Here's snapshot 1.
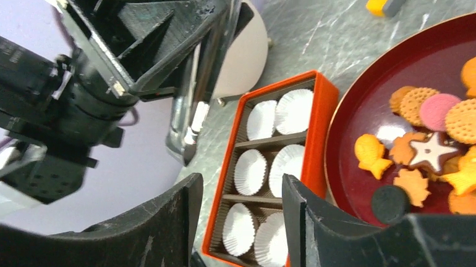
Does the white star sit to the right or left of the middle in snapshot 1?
right
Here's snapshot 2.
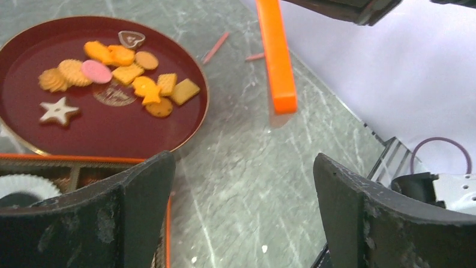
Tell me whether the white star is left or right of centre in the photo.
left
